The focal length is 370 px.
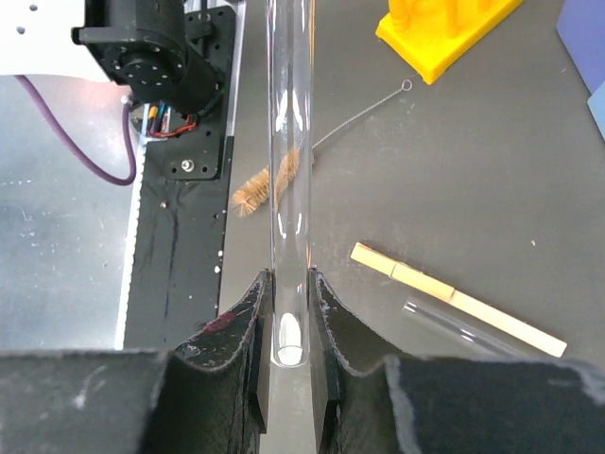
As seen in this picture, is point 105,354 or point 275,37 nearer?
point 105,354

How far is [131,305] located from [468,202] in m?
0.37

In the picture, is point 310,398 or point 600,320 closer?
point 600,320

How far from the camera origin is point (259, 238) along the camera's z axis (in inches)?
14.86

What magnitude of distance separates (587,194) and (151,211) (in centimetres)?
41.7

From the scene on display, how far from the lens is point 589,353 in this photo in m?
0.27

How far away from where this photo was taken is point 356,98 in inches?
14.10

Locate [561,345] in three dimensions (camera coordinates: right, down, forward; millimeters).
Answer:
(193, 86, 273)

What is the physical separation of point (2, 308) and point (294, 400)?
41.8cm

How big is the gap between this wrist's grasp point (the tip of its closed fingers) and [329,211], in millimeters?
212

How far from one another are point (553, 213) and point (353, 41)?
0.24 m

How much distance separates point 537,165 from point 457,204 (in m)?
0.07

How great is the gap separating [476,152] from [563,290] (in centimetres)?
12.9

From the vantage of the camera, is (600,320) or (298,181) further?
(600,320)

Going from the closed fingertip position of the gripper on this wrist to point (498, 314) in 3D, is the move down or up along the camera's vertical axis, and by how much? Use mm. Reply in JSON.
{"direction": "down", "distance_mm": 46}

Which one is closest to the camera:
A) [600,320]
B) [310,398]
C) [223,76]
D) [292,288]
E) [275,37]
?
[275,37]

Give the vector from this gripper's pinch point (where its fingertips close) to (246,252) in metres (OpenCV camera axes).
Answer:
(-0.054, 0.002, 0.232)

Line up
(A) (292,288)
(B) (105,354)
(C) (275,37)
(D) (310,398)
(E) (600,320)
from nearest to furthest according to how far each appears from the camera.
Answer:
(B) (105,354)
(C) (275,37)
(A) (292,288)
(E) (600,320)
(D) (310,398)

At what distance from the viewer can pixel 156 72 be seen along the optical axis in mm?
304

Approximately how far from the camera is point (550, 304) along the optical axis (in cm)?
28.6

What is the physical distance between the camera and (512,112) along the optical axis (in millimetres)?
310

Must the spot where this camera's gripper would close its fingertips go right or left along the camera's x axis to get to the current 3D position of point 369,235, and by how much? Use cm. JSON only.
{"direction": "right", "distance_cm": 6.5}

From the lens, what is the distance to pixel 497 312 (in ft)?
0.95

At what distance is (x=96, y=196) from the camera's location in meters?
0.45

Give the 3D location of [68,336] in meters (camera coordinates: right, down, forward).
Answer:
(-0.283, 0.128, 0.443)

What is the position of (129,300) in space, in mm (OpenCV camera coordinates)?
(-197, 80, 418)

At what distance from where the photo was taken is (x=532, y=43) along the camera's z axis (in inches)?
12.20
